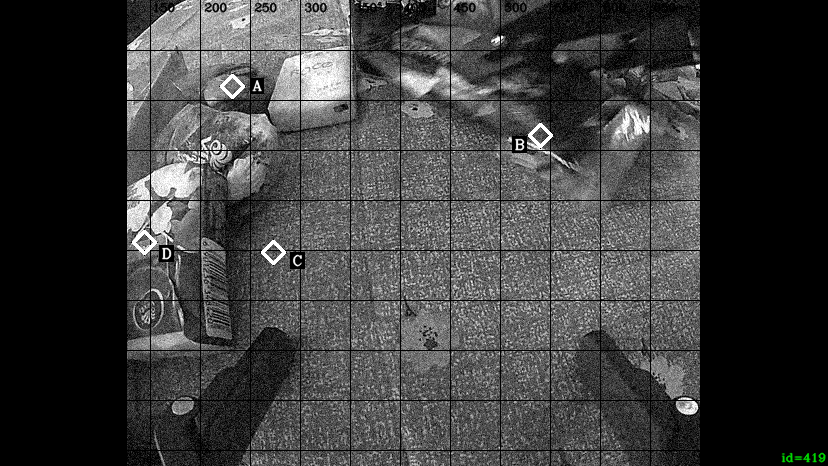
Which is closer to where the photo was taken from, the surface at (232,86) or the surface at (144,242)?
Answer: It looks like the surface at (144,242) is nearer.
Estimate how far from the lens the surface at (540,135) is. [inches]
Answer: It's 5.4 inches away.
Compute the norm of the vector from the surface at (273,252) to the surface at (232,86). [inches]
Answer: About 4.0 inches.
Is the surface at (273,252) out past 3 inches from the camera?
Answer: Yes
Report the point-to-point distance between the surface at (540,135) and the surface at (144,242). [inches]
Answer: Straight line: 6.7 inches.
